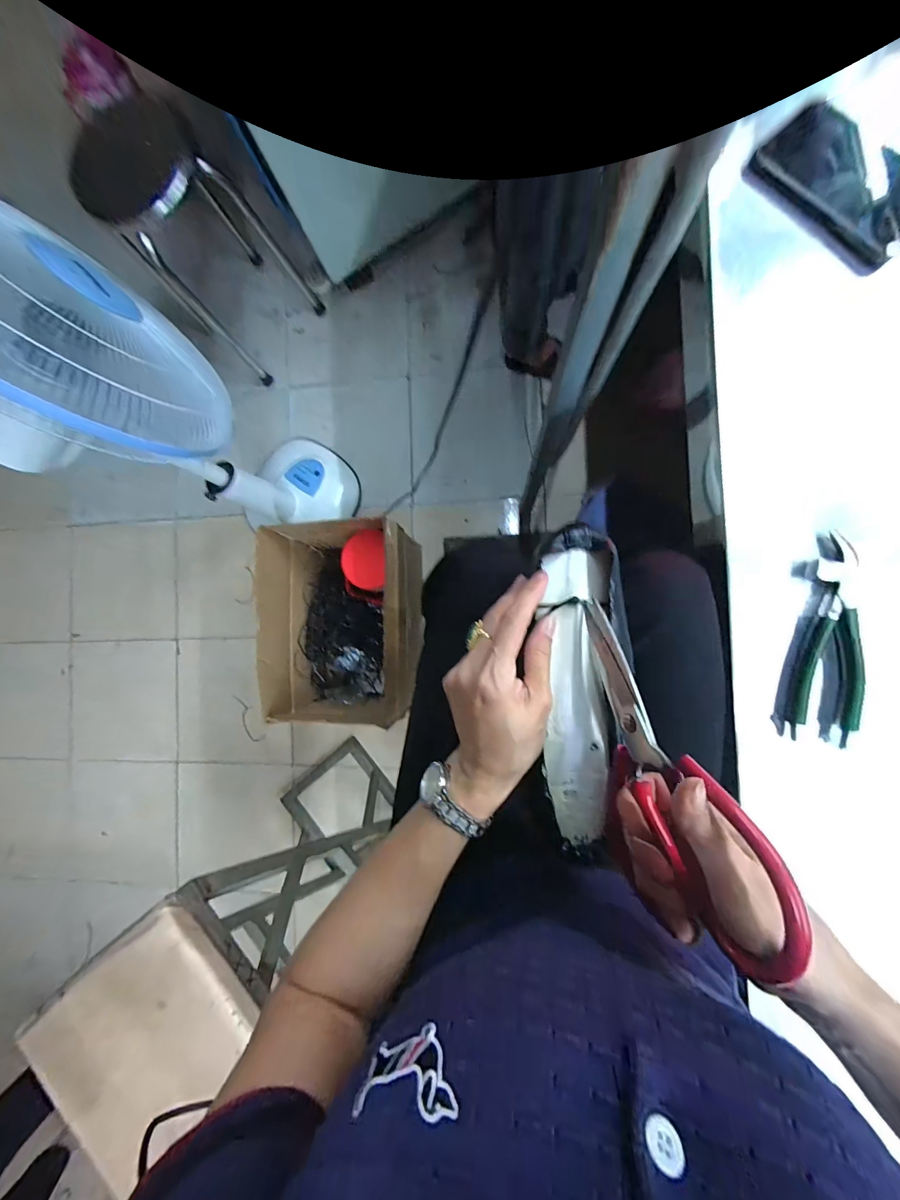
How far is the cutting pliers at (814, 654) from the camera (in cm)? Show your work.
Opposite edges: (849, 541), (822, 738)
Actual size across the view ≈ 18.4 cm
Size in pixels = √((849 - 822)² + (738 - 541)²) = 199 px
Focal length ≈ 400 px
Distance = focal length · actual size / size in pixels = 400 · 18.4 / 199 = 37.0 cm
